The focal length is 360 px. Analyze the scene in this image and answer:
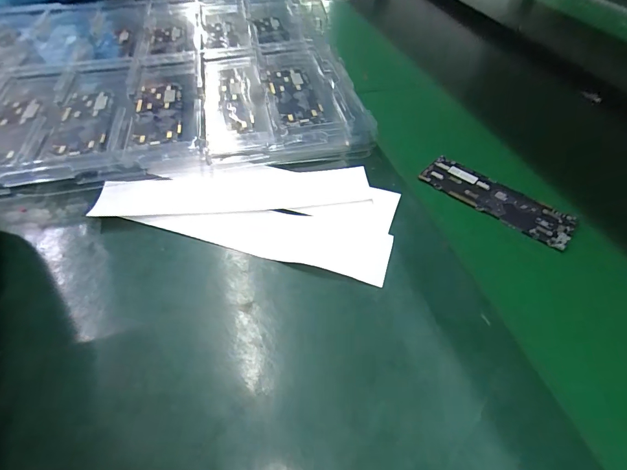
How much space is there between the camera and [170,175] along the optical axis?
1.030 feet

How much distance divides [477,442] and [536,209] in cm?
20.0

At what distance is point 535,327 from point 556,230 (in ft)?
0.261

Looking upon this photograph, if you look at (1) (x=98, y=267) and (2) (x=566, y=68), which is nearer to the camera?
(1) (x=98, y=267)

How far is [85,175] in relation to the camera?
29.2 cm

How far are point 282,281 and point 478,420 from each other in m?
0.135

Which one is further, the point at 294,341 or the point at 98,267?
the point at 98,267

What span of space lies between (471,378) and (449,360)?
14 millimetres

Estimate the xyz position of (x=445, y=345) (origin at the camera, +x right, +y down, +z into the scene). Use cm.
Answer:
(7.6, 6.3, 20.8)

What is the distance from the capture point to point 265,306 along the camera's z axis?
23.1 cm

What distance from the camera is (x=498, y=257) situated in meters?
0.265

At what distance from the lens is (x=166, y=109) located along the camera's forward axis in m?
0.369

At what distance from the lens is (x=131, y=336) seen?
0.714ft

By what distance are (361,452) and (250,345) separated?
3.21 inches

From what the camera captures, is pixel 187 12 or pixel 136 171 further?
pixel 187 12

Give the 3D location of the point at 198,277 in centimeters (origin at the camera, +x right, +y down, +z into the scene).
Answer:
(-7.8, 2.9, 24.7)

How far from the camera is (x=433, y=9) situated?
585mm

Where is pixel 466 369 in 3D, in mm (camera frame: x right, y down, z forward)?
(84, 74, 198)

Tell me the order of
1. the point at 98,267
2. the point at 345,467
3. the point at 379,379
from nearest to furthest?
the point at 345,467, the point at 379,379, the point at 98,267

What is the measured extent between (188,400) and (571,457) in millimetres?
190

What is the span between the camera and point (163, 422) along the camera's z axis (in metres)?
0.183

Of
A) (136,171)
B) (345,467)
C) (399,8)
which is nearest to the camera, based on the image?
(345,467)

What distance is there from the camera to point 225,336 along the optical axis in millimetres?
218
